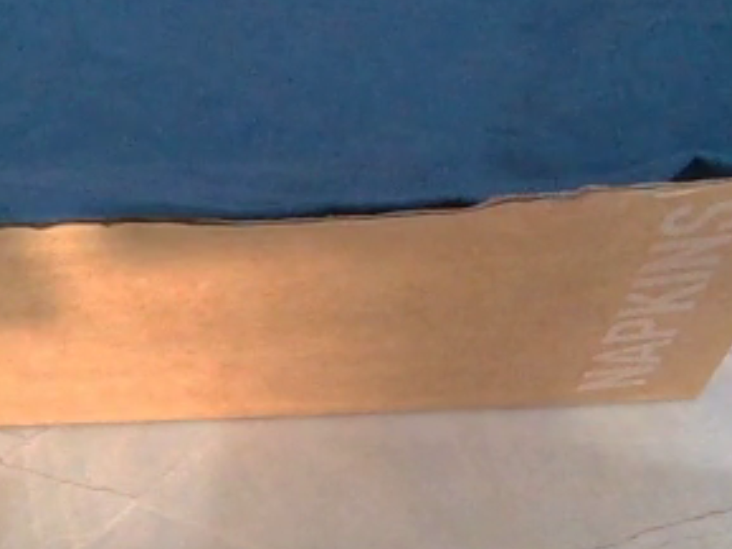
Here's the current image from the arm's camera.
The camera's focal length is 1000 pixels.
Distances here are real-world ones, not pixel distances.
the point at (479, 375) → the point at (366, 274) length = 0.04 meters
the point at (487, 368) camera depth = 0.16 meters
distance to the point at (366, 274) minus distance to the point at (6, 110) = -0.03 meters
